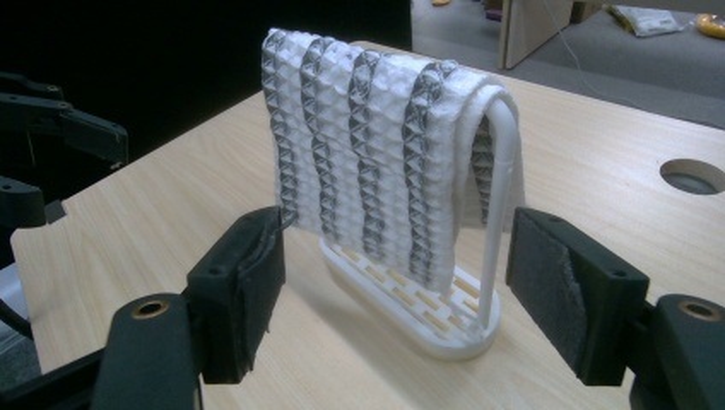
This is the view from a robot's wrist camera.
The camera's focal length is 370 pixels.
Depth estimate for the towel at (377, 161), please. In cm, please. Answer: 19.0 cm
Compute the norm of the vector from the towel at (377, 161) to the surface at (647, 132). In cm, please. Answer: 35.3 cm
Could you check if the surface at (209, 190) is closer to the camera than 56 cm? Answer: yes
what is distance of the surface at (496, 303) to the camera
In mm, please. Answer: 258 mm
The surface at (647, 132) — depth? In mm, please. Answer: 385 mm
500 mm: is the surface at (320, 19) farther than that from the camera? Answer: yes
